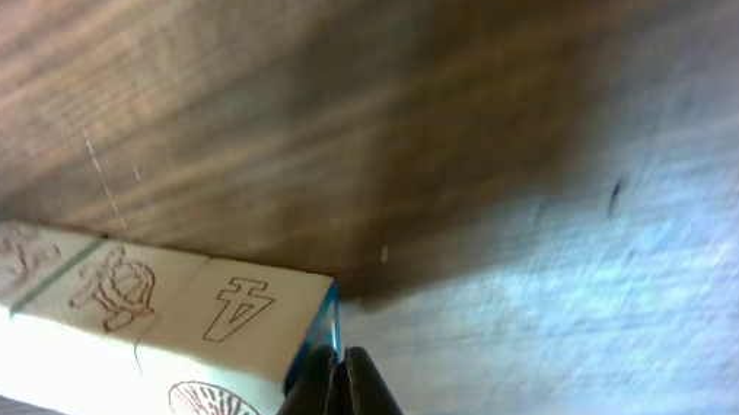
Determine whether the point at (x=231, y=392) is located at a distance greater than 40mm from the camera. Yes
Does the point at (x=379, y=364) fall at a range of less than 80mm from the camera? No
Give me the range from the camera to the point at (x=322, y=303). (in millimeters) 98mm
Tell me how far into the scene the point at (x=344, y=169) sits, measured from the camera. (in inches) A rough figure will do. 4in
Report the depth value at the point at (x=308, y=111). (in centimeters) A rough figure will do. 9cm
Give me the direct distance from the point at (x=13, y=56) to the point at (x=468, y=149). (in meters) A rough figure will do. 0.10m
